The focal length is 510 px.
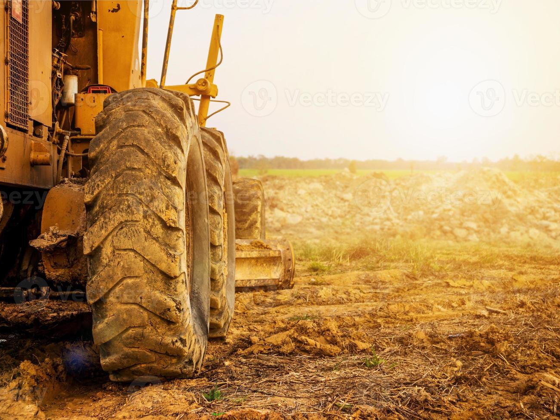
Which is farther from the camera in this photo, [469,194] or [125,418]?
[469,194]

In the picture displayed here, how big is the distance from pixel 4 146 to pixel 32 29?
119 centimetres

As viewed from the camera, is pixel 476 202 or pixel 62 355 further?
pixel 476 202

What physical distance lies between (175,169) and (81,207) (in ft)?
2.65

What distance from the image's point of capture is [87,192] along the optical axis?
230cm

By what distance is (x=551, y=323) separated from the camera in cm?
434

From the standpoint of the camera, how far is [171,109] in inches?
104

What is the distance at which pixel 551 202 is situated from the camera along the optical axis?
16428 mm

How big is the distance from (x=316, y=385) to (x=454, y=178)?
1578 centimetres

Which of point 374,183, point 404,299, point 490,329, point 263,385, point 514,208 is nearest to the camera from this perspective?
point 263,385

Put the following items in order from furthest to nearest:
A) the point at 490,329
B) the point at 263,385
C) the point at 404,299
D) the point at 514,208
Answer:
the point at 514,208
the point at 404,299
the point at 490,329
the point at 263,385

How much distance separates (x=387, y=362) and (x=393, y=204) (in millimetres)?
14712

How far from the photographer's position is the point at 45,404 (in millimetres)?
2526

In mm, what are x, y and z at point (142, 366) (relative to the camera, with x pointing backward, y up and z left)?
(-2420, -740, 649)

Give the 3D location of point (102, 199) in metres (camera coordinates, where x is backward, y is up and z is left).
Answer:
(-2.30, 0.05, 0.80)

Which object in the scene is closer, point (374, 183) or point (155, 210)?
point (155, 210)

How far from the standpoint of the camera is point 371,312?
4.84m

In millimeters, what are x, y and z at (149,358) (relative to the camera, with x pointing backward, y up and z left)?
(-2392, -695, 610)

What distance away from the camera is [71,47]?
4119 millimetres

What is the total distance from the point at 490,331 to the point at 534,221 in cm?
1191

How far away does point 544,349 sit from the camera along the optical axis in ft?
11.5

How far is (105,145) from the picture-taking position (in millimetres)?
2387

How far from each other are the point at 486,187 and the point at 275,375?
14.6 meters
